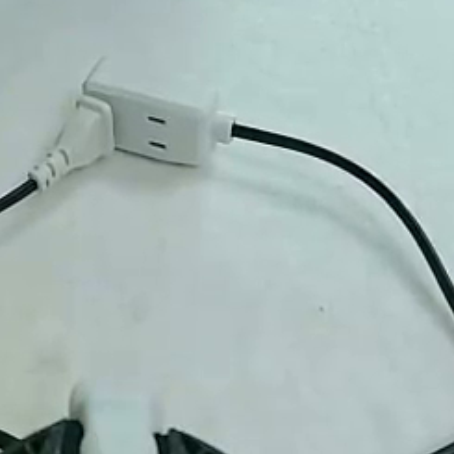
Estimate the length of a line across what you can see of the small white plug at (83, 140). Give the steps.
True size ~ 3.0 cm
Endpoints: (59, 178), (107, 106)
Apparent size = sqrt((107 - 59)**2 + (178 - 106)**2) = 87 px
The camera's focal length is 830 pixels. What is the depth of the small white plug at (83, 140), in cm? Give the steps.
Distance = focal length * true size / apparent size = 830 * 3.0 / 87 = 28.6 cm
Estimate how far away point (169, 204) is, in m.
0.301
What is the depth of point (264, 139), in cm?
30.4
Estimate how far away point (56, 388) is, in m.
0.261
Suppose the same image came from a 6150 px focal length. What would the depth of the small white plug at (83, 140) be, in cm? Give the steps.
Distance = focal length * true size / apparent size = 6150 * 3.0 / 87 = 212.1 cm
